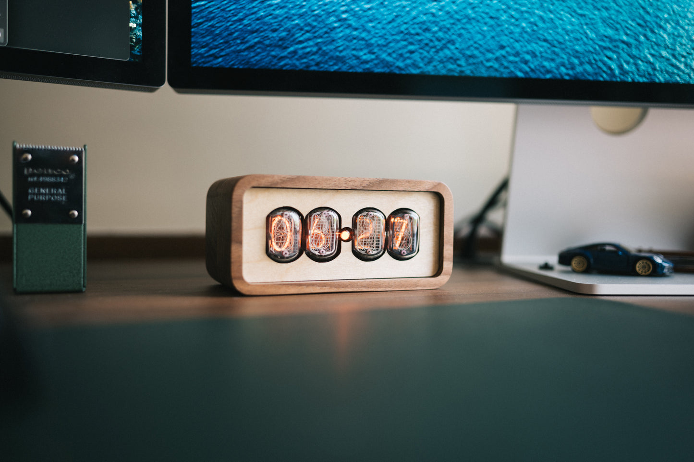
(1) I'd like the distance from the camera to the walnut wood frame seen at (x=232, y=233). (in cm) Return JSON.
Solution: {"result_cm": 33}
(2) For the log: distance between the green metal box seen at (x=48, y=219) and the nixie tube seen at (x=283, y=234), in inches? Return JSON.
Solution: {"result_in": 5}
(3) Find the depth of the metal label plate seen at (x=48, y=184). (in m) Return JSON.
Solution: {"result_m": 0.32}
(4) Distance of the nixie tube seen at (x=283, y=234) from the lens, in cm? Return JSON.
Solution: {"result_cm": 34}
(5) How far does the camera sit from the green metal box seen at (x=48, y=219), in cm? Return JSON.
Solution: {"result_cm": 32}
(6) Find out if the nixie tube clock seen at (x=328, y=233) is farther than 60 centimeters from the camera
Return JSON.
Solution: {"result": false}
